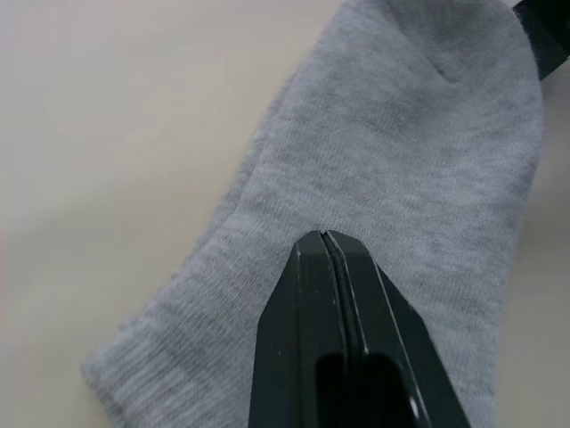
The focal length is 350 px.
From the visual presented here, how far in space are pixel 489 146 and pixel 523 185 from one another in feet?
0.054

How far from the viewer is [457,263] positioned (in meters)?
0.096

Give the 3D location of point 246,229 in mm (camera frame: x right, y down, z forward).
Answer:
(-10, 4, 93)

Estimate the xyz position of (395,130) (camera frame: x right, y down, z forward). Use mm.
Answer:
(36, -27, 114)

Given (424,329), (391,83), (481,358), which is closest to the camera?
(424,329)

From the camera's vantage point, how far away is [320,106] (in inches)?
4.34

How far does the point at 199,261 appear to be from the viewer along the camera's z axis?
3.45 inches

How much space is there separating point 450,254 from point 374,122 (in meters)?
0.047

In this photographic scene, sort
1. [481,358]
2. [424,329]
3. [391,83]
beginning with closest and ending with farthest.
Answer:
[424,329] → [481,358] → [391,83]

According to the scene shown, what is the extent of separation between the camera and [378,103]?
0.375 ft

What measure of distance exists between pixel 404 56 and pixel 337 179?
2.26 inches

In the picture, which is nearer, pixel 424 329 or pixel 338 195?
pixel 424 329

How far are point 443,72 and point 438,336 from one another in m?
0.094

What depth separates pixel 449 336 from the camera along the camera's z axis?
0.088m

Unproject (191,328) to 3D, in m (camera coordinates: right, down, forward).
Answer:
(-0.020, 0.025, 0.075)

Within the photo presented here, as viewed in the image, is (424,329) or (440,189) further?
(440,189)

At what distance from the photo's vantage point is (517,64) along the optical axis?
129 millimetres

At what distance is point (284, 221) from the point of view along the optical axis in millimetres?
96

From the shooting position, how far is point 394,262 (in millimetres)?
96

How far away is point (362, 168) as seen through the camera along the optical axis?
0.350 feet

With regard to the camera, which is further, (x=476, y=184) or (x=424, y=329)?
(x=476, y=184)

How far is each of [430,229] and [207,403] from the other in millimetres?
74
